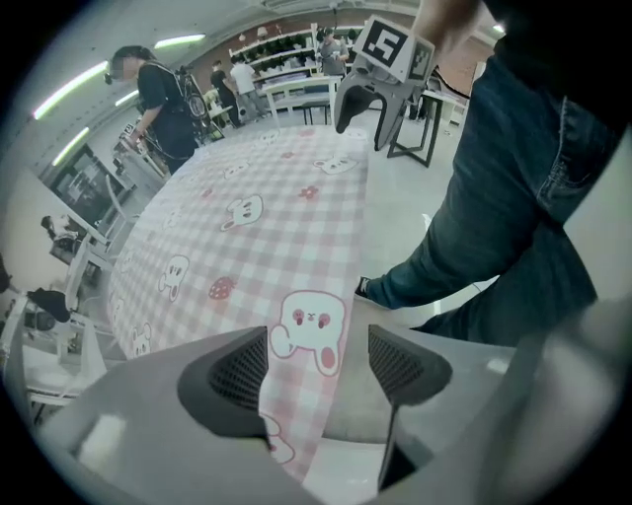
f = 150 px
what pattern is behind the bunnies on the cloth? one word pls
checkered
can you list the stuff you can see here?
there's a table with a cloth on it, grippers, chairs, shelves, ceiling lights and several people.
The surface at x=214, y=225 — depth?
I'd say 0.246m.
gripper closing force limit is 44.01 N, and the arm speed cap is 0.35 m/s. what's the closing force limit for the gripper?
the gripper's closing force limit is 44.01 N.
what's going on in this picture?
a gripper is held near a table with a pink checked bunny cloth, while several people stand around a bright room.
